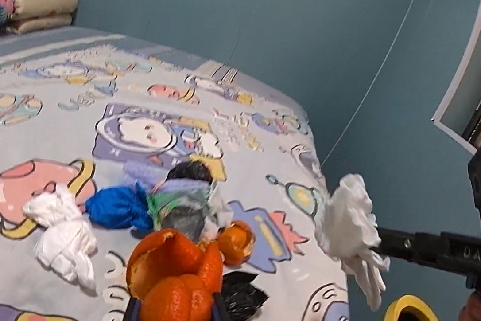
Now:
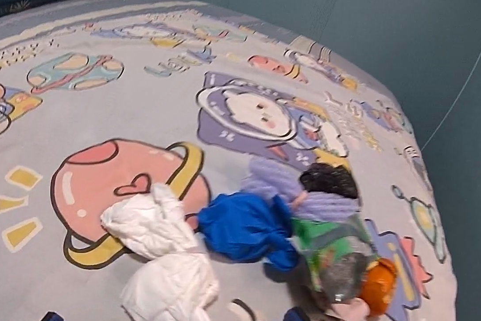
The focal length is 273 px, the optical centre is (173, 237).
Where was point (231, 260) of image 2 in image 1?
[108, 228]
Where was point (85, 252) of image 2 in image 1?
[13, 230]
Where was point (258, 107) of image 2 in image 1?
[146, 128]
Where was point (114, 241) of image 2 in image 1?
[31, 221]
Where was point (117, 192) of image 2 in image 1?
[33, 193]
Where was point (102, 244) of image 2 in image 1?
[23, 225]
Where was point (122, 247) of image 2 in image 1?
[36, 224]
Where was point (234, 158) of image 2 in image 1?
[118, 167]
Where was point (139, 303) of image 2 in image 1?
[44, 251]
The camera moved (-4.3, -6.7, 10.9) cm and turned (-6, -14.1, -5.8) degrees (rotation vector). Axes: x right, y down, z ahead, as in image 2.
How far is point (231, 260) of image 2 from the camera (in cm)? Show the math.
In image 1: (108, 228)
Lens distortion: small
Corrected for the turn = (108, 228) rotated by (6, 14.1, 5.8) degrees = (179, 197)
Shift in y = 197 − 260 = -63 px
Pixels from centre = 197 − 237 = -40 px
Depth = (focal length × move down − pixels from centre × move ahead) / shift = (273 × (-6.7) − (-40) × 10.9) / (-63) = (-1829.1 − (-436)) / (-63) = -1393.1 / (-63) = 22.1 cm
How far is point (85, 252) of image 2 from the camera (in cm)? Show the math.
In image 1: (13, 230)
Lens distortion: too large to triangulate
Estimated depth ≈ 20.5 cm
